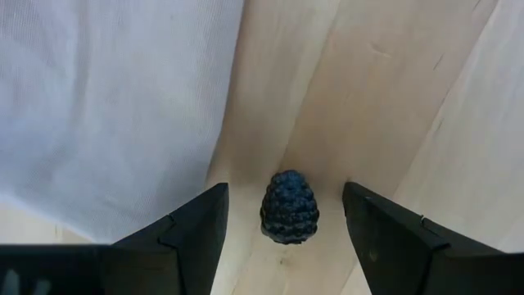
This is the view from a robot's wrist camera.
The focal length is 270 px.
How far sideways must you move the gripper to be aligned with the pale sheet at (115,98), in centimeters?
It's 6.3 centimeters to the left.
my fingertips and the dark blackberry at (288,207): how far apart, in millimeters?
My estimate: 14 millimeters.
